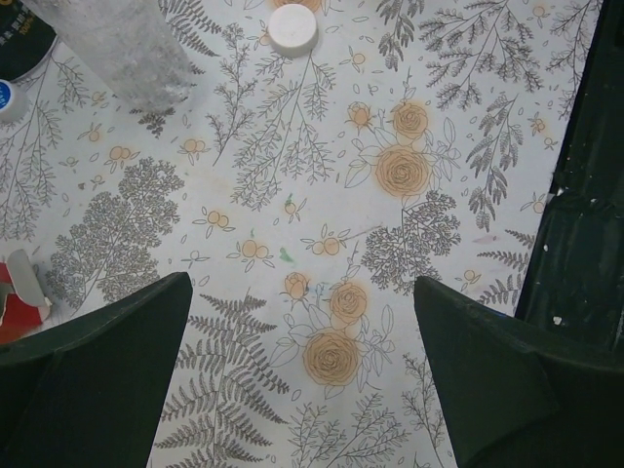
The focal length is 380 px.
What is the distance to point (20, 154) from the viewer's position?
30.4 centimetres

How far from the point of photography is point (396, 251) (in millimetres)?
280

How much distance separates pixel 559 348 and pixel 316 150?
0.786ft

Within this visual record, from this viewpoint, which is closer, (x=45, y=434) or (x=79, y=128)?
(x=45, y=434)

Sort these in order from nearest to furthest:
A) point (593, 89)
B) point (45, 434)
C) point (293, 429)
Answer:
1. point (45, 434)
2. point (293, 429)
3. point (593, 89)

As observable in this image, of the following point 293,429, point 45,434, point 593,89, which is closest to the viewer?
point 45,434

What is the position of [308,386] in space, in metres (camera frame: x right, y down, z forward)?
(0.003, 0.106, 0.270)

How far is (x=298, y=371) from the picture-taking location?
0.272m

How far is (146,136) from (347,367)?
0.233m

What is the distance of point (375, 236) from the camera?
0.927 ft

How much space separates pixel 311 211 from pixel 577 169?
0.203 meters

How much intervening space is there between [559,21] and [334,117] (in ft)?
0.637

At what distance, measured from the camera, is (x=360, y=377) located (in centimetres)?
27.0

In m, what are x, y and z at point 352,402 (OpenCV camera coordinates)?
(0.034, 0.116, 0.268)

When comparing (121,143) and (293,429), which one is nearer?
(293,429)

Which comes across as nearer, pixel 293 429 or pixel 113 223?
pixel 293 429

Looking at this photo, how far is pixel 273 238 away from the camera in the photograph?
0.937 ft

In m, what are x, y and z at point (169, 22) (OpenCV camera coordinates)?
(-0.112, -0.178, 0.313)

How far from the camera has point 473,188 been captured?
0.932 ft

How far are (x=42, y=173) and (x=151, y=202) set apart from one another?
0.310 ft

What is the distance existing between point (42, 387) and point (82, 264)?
25.4 cm

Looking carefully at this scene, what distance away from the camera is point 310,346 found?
27.4cm

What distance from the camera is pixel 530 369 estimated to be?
0.072 metres
